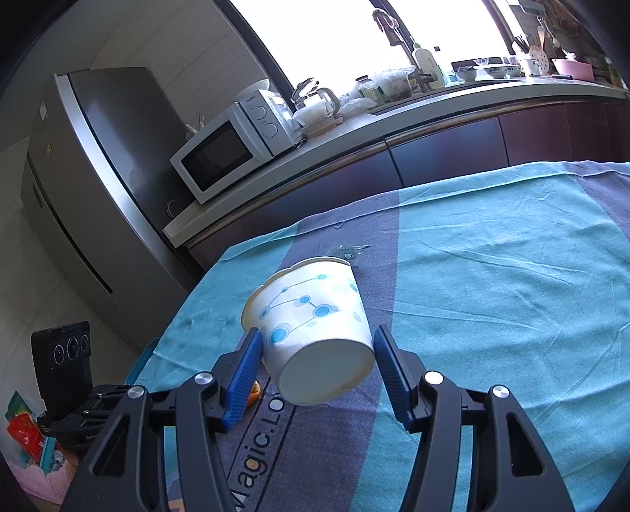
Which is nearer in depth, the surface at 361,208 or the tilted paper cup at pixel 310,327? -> the tilted paper cup at pixel 310,327
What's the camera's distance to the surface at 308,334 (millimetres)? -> ~102 millimetres
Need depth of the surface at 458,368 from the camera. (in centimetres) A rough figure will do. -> ~12 centimetres
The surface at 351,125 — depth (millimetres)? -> ~622 millimetres
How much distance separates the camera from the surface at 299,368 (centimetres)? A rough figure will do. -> ~10 centimetres
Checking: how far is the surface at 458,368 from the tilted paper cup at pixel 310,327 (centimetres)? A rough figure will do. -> ~10 centimetres
